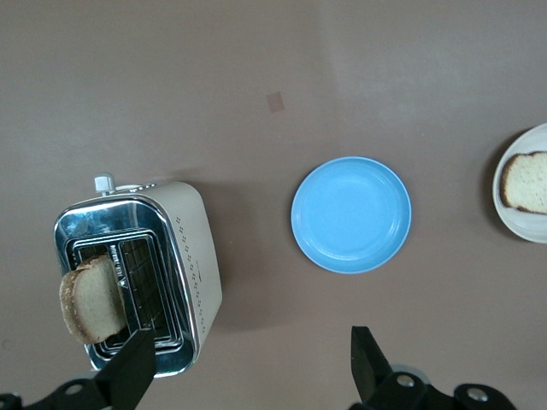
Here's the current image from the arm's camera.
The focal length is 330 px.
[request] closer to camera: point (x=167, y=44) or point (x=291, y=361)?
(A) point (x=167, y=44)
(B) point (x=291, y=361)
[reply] A
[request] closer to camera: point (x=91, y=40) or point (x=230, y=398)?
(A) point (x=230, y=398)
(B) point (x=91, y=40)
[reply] B
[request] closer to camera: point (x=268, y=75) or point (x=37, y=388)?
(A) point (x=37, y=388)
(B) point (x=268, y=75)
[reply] B
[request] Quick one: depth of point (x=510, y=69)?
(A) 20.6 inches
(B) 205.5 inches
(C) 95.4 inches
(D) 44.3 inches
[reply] A
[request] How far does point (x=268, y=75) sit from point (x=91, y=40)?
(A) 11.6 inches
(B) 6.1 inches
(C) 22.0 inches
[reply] A
